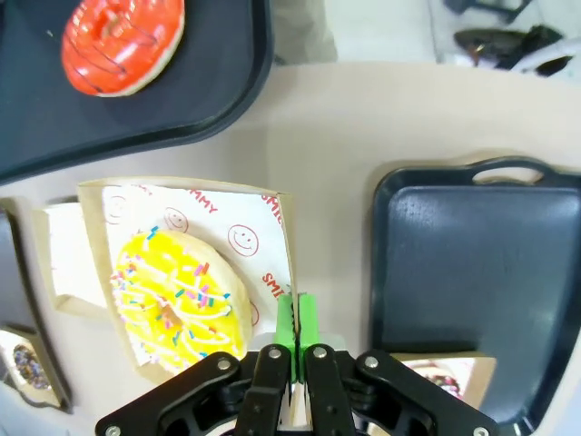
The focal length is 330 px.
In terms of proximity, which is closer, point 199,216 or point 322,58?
point 199,216

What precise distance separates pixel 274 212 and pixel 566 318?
406 millimetres

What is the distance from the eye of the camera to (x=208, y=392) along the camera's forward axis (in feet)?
0.287

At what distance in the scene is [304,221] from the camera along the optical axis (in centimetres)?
31.7

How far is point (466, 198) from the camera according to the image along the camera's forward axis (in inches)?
11.49

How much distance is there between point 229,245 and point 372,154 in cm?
19.1

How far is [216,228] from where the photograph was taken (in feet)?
0.498

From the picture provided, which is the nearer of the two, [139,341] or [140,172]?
[139,341]

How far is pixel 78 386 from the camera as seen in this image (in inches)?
16.76

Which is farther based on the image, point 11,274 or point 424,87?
point 11,274

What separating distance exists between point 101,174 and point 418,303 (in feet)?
1.230

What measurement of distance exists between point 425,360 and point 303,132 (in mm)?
258

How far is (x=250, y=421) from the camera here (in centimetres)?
7.0

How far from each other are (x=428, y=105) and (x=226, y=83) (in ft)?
0.614

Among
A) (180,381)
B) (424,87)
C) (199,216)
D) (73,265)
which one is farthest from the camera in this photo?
(73,265)

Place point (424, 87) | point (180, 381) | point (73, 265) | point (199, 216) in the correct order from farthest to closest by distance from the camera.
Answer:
1. point (73, 265)
2. point (424, 87)
3. point (199, 216)
4. point (180, 381)

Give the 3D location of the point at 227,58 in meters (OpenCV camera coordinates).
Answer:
(-0.045, -0.112, 0.199)

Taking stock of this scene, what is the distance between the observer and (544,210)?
0.284 metres

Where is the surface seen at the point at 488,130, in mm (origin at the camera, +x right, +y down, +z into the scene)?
(190, -93, 276)

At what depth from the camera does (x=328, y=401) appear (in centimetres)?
7.7

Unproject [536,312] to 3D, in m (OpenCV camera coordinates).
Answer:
(0.288, 0.103, 0.309)

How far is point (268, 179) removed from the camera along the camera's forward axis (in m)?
0.311

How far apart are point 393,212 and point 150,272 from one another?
8.94 inches
